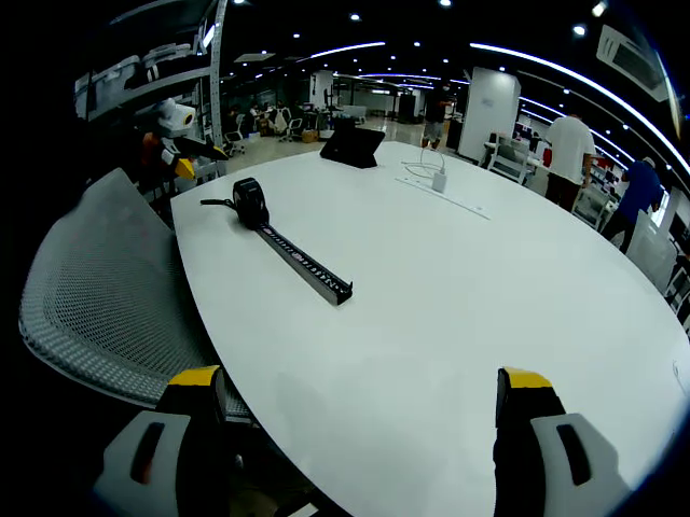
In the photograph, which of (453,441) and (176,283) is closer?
(453,441)

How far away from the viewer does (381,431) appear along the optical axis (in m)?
0.16

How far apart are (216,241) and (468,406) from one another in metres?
0.45

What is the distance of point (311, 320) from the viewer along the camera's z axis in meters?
0.26

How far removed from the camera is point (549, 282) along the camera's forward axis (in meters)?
0.32

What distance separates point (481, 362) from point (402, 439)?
126mm

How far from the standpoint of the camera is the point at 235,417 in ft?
0.52

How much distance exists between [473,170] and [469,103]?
5231mm

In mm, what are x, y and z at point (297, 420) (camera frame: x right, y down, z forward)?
(-51, 140, 167)

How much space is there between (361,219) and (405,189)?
0.22m

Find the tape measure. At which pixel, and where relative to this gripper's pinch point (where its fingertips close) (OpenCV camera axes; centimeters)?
(249, 201), offset (-18.6, -17.2, 23.6)

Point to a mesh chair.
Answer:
(97, 291)

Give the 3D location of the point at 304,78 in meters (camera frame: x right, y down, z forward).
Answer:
(-1.327, -5.040, 4.541)

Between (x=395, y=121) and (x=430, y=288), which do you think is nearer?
(x=430, y=288)

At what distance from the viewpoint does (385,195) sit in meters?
0.54

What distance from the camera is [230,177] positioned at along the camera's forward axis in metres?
0.64

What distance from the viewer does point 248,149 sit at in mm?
3957

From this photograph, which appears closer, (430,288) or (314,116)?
(430,288)

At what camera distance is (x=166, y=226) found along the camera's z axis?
376mm
